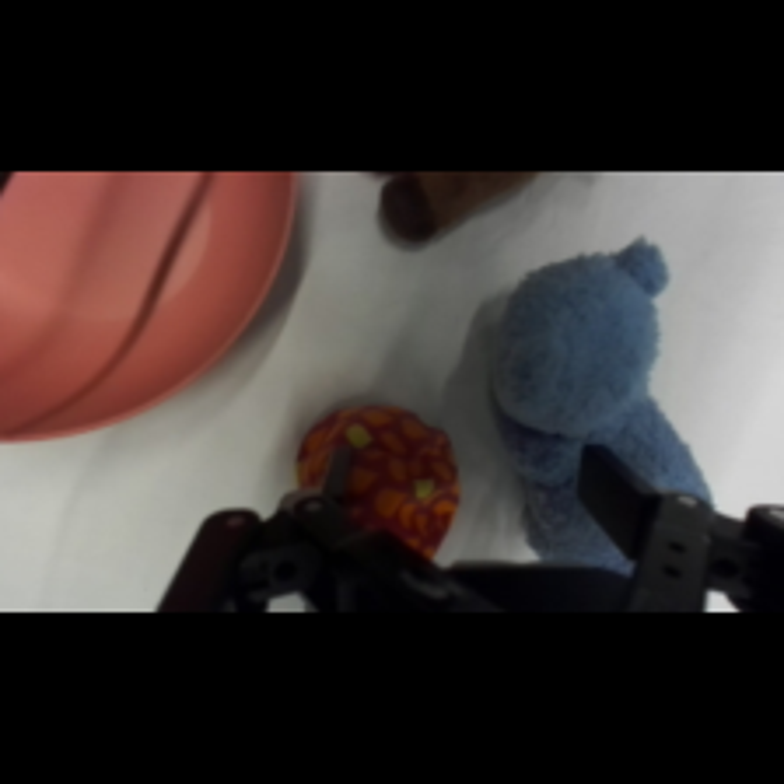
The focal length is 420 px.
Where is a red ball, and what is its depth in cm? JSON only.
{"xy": [379, 477], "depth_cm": 15.8}
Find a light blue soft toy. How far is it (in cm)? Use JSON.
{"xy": [586, 376], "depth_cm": 14.2}
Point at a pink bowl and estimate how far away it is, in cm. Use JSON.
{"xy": [124, 299], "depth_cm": 18.4}
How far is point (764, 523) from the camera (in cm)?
10.1
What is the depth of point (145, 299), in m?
0.185
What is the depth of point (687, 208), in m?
0.222
